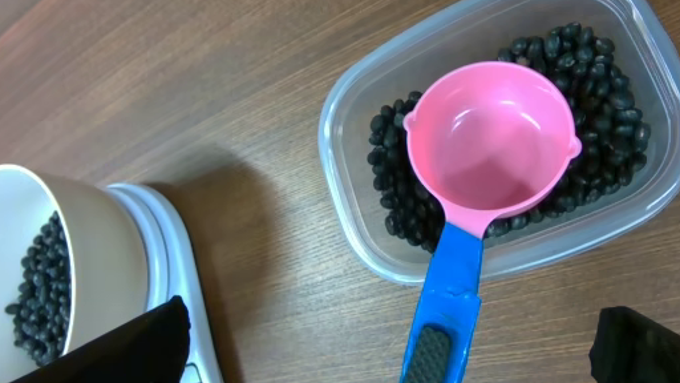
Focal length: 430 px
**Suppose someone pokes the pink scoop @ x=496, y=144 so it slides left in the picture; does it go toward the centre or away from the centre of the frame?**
Toward the centre.

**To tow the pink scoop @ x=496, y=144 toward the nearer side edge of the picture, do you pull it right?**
Yes.

